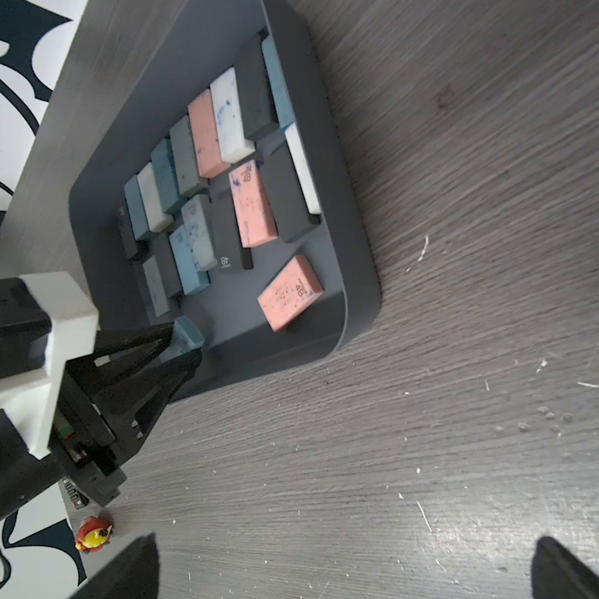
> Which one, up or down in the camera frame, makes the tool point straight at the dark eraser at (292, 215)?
up
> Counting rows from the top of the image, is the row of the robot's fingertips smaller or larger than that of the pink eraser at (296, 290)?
larger
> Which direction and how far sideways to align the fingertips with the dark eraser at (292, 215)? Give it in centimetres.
left 3.8
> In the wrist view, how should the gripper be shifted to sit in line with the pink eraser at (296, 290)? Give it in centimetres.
left 3.6, then up 0.6
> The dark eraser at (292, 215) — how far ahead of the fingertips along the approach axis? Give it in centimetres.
16.9
